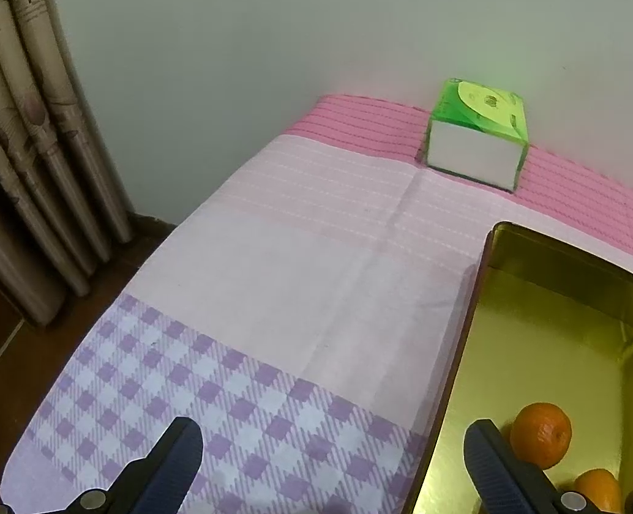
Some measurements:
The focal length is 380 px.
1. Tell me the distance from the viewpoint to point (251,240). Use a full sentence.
In camera coordinates, point (251,240) has a depth of 30 centimetres.
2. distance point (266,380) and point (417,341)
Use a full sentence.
The distance from point (266,380) to point (417,341) is 10 centimetres.
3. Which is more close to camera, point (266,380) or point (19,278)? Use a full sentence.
Of point (266,380) and point (19,278), the camera is closer to point (266,380).
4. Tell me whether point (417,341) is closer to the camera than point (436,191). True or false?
true
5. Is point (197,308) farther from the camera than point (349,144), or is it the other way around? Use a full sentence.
Comparing how far point (197,308) and point (349,144) are from the camera, the farther is point (349,144).
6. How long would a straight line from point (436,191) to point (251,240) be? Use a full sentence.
In the real scene, point (436,191) and point (251,240) are separated by 17 centimetres, point to point.
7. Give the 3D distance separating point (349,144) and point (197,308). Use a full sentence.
Measured in 3D, the distance from point (349,144) to point (197,308) is 24 centimetres.
